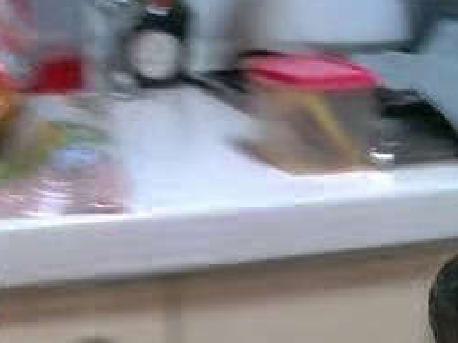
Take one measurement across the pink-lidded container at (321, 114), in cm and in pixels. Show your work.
Physical span ≈ 8.9 cm
Edge pixels: (254, 114), (376, 114)
Span in pixels = 376 − 254 = 122 px
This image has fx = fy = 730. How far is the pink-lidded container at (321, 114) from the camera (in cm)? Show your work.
Depth = focal length × physical span ÷ span in pixels = 730 × 8.9 ÷ 122 = 53.3 cm
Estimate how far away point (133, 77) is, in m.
0.890
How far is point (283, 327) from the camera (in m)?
0.502
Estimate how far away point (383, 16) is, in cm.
80.9
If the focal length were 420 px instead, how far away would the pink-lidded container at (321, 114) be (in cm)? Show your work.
Depth = focal length × physical span ÷ span in pixels = 420 × 8.9 ÷ 122 = 30.6 cm
